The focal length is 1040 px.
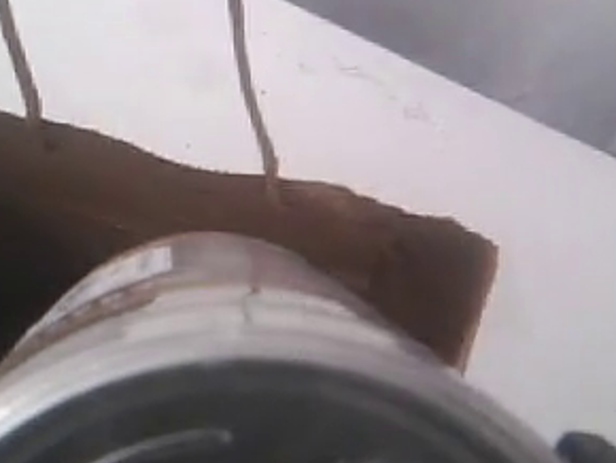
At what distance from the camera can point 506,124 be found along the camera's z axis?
0.648 meters

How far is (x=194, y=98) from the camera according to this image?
2.063 ft

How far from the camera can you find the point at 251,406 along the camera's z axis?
0.094 metres

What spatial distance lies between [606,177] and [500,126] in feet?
0.225

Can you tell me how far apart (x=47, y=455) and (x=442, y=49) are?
0.682 metres

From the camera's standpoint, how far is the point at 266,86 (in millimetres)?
641

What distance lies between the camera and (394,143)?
63.3 centimetres

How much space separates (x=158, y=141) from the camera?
2.002 feet

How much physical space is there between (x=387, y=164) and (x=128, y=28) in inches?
7.19

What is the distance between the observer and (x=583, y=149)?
0.643m

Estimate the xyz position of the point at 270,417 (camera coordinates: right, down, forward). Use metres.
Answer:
(-0.003, 0.017, 0.094)

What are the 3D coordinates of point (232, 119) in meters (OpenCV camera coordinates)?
(-0.045, -0.067, 0.625)

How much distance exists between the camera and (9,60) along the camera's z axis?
0.624 meters

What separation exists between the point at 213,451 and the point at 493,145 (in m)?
0.564

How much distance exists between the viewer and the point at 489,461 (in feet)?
0.316

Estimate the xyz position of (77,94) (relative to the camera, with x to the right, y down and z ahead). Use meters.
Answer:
(-0.138, -0.082, 0.619)

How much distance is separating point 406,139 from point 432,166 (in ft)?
0.078
